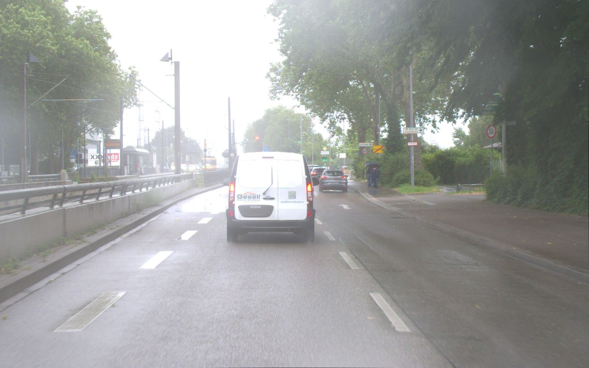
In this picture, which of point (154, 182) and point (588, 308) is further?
point (154, 182)

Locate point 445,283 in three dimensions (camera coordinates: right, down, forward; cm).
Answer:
(204, 137, 1399)

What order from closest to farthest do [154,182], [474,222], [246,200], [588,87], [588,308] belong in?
[588,308] < [246,200] < [474,222] < [588,87] < [154,182]

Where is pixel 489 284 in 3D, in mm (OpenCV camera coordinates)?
(2625, 1380, 14036)

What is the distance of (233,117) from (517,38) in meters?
12.9

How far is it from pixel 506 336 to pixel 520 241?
34.3 feet

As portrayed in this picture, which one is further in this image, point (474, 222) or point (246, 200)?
point (474, 222)

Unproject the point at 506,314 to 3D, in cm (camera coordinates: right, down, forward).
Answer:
(226, 141, 1108)

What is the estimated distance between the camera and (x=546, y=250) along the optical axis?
18.3 m

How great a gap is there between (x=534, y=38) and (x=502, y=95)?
3.96m

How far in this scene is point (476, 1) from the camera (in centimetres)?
3087

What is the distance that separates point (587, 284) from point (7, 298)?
7467 millimetres

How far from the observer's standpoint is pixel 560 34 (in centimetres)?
2979

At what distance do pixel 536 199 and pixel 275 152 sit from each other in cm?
1770

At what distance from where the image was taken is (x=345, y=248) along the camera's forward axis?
19.2m

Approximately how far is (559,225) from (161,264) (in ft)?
36.5

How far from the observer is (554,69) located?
30.1m

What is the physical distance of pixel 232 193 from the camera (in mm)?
19824

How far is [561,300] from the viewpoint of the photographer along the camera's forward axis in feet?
40.4

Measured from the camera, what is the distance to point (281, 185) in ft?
64.4

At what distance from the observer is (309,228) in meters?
19.7

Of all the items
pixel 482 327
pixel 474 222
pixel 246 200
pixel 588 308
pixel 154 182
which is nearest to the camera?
pixel 482 327

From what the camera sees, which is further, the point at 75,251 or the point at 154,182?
the point at 154,182
